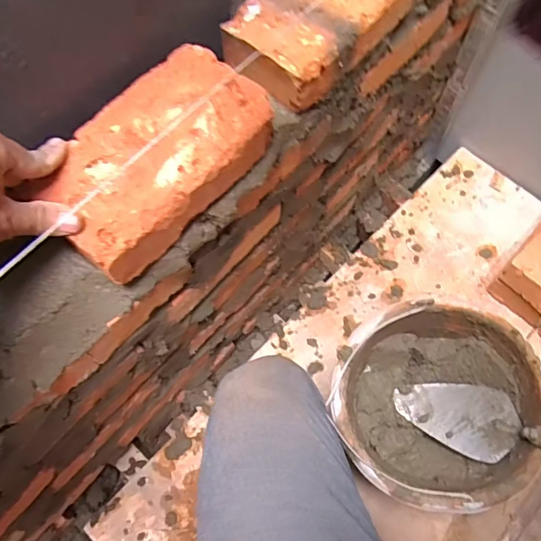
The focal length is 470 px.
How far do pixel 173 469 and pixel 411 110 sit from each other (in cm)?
64.3

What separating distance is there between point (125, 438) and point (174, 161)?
43.5cm

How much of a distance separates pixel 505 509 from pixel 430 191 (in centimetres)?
53.1

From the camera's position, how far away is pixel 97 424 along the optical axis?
52.9 cm

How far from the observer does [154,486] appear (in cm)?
66.8

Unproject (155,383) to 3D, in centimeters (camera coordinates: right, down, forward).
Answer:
(-14.5, 14.6, 60.7)

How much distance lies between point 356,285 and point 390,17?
16.34 inches

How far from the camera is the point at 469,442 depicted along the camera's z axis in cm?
55.9

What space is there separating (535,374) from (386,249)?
0.328 metres

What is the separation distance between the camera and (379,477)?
50.2 cm

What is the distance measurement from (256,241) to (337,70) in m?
0.205

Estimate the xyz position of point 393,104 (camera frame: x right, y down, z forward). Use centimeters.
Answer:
(17.1, -22.7, 64.6)

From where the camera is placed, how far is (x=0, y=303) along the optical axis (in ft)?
1.219

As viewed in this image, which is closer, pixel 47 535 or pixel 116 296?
pixel 116 296

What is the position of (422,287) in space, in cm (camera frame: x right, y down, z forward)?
(25.7, 3.0, 76.7)

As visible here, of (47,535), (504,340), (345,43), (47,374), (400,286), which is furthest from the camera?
(400,286)

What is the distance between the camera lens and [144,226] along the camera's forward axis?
0.356m

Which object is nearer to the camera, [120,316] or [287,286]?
[120,316]

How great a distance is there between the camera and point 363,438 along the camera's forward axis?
1.911 feet

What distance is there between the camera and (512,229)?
0.804m

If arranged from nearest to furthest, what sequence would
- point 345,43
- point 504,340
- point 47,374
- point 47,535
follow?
point 47,374
point 345,43
point 504,340
point 47,535

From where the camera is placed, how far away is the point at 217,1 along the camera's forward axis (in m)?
0.443

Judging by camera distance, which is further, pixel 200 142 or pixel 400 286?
pixel 400 286
